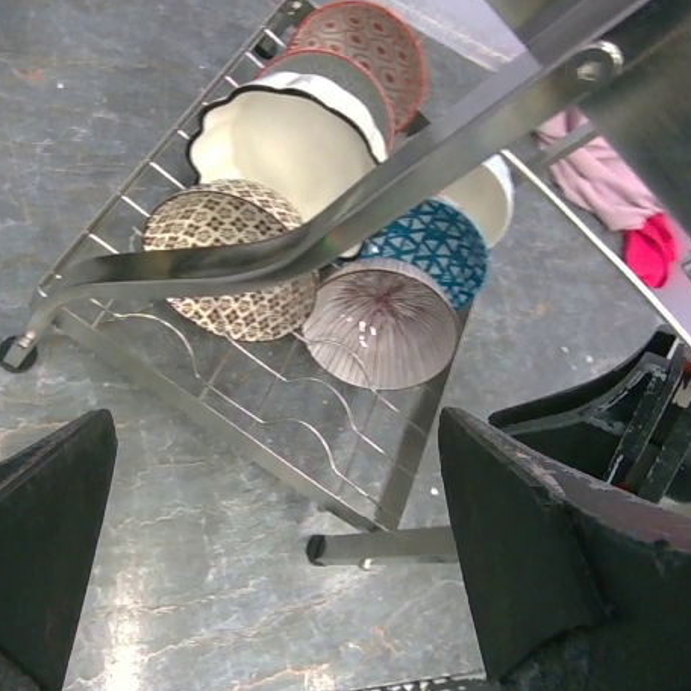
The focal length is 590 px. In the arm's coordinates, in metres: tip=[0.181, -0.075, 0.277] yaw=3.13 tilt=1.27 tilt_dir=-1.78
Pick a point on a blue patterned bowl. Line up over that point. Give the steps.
Blue patterned bowl: at (434, 237)
Spot straight below the gripper: (52, 499)
Gap right in the image ≈ 0.217 m
Gap up in the image ≈ 0.181 m
Image right, in the arm's axes = (cos(yaw), sin(yaw)) = (cos(3.13), sin(3.13)) = (-1.000, 0.012)
Image up, in the arm's axes = (-sin(yaw), cos(yaw)) = (-0.012, -1.000)
Move = gap right × image right + gap up × image up = 0.217 × (-1.000, 0.012) + 0.181 × (-0.012, -1.000) = (-0.219, -0.178) m
New position = tip + move = (0.181, -0.075) + (-0.219, -0.178) = (-0.038, -0.253) m
Distance to move = √((-0.219)² + (-0.178)²) = 0.282 m
Lined up before the move (within 0.02 m)? 0.282 ≥ 0.02, so no
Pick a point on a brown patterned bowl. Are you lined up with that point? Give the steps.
Brown patterned bowl: at (221, 211)
Spot straight below the gripper: (52, 499)
Gap right in the image ≈ 0.067 m
Gap up in the image ≈ 0.176 m
Image right, in the arm's axes = (cos(yaw), sin(yaw)) = (cos(3.13), sin(3.13)) = (-1.000, 0.012)
Image up, in the arm's axes = (-sin(yaw), cos(yaw)) = (-0.012, -1.000)
Move = gap right × image right + gap up × image up = 0.067 × (-1.000, 0.012) + 0.176 × (-0.012, -1.000) = (-0.069, -0.175) m
New position = tip + move = (0.181, -0.075) + (-0.069, -0.175) = (0.112, -0.250) m
Distance to move = √((-0.069)² + (-0.175)²) = 0.188 m
Lined up (within 0.02 m)? 0.188 ≥ 0.02, so no
